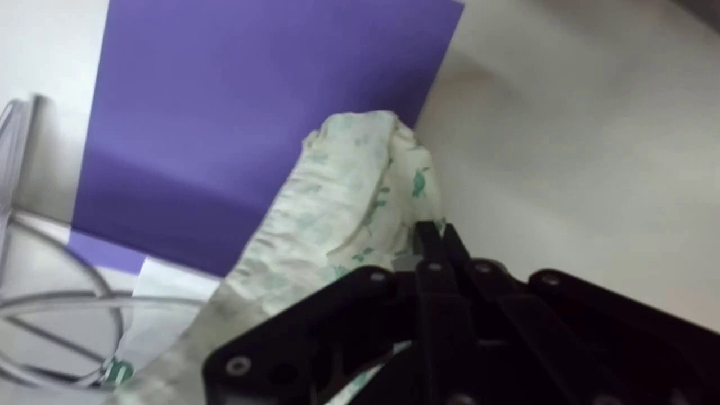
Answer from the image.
The point at (22, 60) has a depth from the camera of 31.8 cm.
The point at (296, 368) has a depth from the camera of 8.7 cm.
The point at (230, 364) has a depth from the camera of 8.6 cm.
The point at (85, 46) has a depth from the camera of 32.0 cm.
